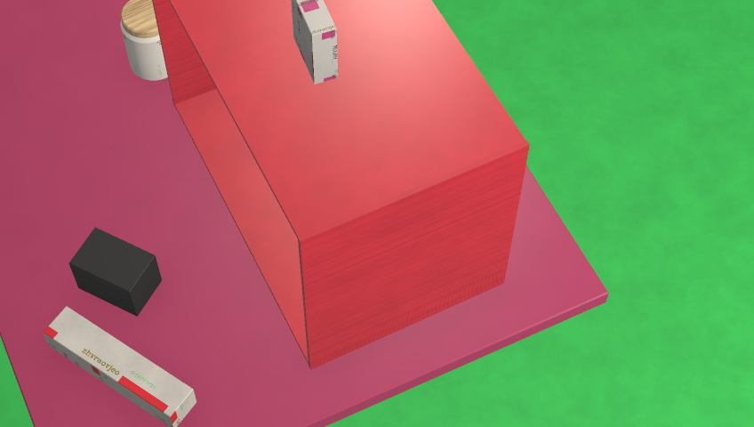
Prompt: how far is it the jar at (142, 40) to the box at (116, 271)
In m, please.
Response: 0.35 meters

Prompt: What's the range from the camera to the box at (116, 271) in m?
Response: 1.68 meters

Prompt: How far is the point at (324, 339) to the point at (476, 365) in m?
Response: 0.79 meters

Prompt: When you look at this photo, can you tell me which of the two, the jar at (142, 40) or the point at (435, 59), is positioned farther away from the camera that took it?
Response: the jar at (142, 40)

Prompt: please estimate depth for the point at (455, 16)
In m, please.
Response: 2.80 meters

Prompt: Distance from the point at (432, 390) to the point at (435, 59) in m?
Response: 0.94 meters

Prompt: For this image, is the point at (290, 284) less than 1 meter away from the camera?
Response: no

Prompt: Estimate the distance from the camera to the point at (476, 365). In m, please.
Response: 2.38 meters

